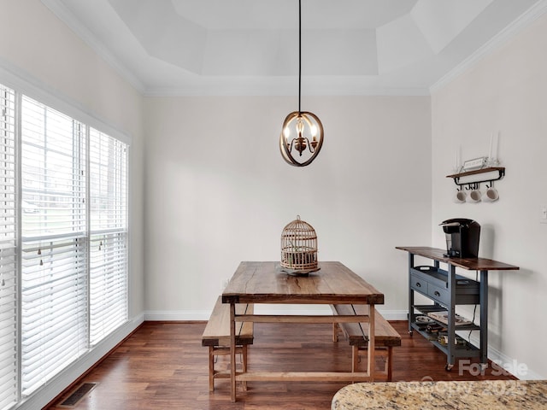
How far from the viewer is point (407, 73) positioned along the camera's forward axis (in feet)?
11.1

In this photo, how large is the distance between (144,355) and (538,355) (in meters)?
3.03

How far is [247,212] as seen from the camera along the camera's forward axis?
3.76 m

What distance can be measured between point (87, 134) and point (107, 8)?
92cm

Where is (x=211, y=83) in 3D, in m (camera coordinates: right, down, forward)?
(-0.67, -1.31, 3.59)

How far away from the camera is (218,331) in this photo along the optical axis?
2.30m

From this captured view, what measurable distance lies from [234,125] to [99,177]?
1.54 metres

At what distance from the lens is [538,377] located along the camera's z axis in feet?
7.44

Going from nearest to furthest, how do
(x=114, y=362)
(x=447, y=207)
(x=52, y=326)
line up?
(x=52, y=326) → (x=114, y=362) → (x=447, y=207)

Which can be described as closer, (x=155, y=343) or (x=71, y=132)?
(x=71, y=132)

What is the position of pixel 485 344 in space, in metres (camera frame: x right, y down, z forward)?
(1.64, 1.08, 2.58)

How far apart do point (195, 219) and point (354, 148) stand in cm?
197

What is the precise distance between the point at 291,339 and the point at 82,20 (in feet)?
10.5

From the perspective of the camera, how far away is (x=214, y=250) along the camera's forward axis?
375cm

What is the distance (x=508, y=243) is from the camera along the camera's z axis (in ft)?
8.38

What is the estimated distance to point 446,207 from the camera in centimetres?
346

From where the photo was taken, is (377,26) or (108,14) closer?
(108,14)

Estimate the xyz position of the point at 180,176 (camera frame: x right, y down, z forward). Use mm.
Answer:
(-1044, -322, 3746)

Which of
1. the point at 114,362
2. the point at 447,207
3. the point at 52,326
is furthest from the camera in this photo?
the point at 447,207

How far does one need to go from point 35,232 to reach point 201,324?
2096 millimetres

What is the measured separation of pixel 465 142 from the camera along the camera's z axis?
3127 millimetres

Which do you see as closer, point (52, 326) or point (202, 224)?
point (52, 326)

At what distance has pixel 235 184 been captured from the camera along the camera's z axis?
3754 mm
